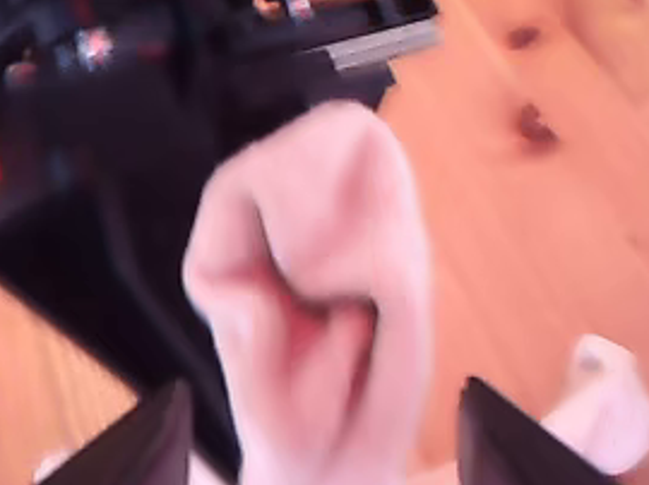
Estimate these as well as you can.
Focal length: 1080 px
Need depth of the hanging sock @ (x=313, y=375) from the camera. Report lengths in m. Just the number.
0.177
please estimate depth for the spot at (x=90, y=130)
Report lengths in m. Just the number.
0.161
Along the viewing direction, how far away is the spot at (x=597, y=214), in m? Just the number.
0.531
